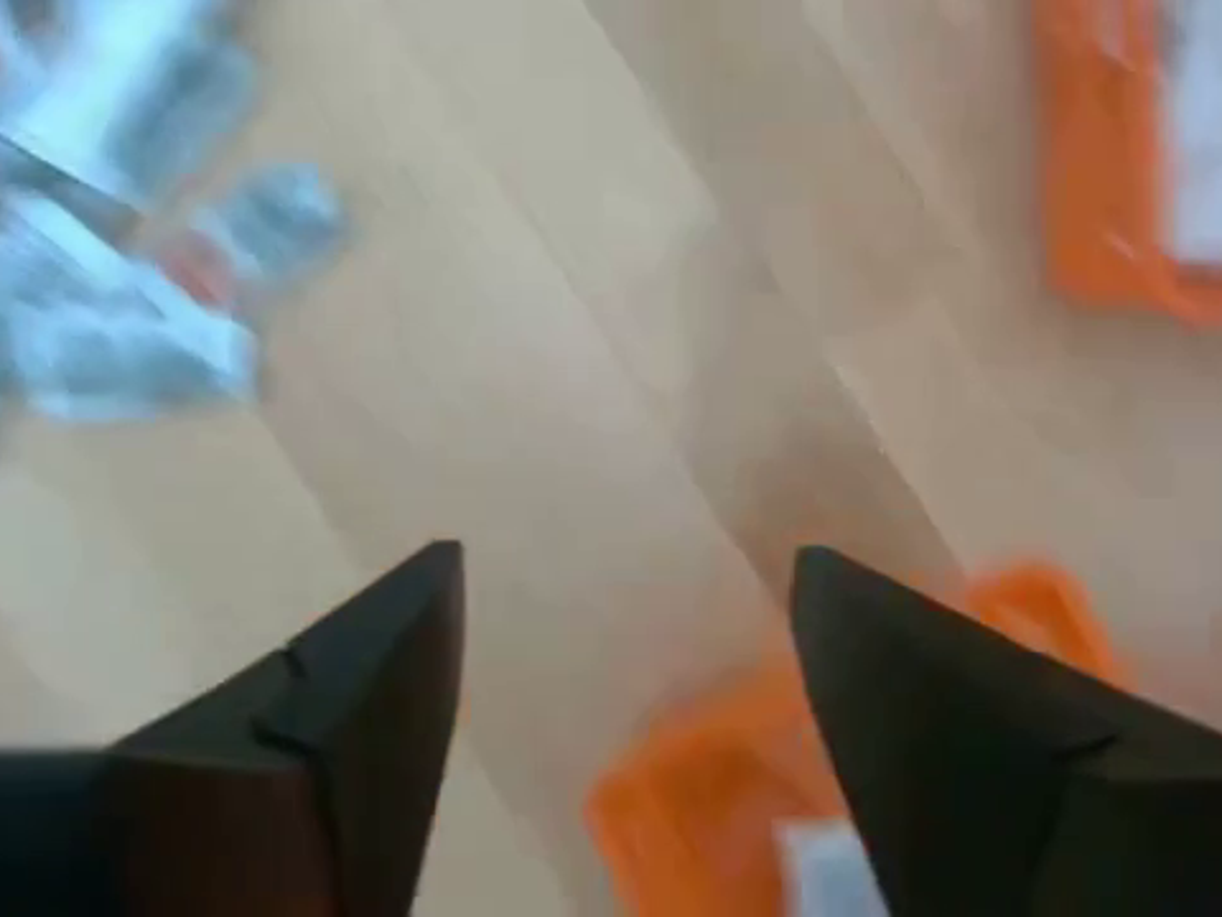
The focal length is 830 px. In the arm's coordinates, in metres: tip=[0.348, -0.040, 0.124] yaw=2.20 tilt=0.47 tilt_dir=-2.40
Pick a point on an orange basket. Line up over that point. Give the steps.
Orange basket: at (1113, 268)
Going straight down, the gripper lands at: (617, 571)
Offset right in the image ≈ 0.128 m
Offset up in the image ≈ 0.080 m
Image right, in the arm's axes = (cos(yaw), sin(yaw)) = (cos(2.20), sin(2.20)) = (-0.589, 0.808)
Image up, in the arm's axes = (-sin(yaw), cos(yaw)) = (-0.808, -0.589)
Move = offset right * image right + offset up * image up = 0.128 * (-0.589, 0.808) + 0.080 * (-0.808, -0.589) = (-0.140, 0.056) m
Goal = tip + move = (0.348, -0.040) + (-0.140, 0.056) = (0.208, 0.016) m
Length of the move = sqrt((-0.140)^2 + 0.056^2) = 0.151 m
Lined up to begin with (within 0.02 m)? 0.151 >= 0.02, so no
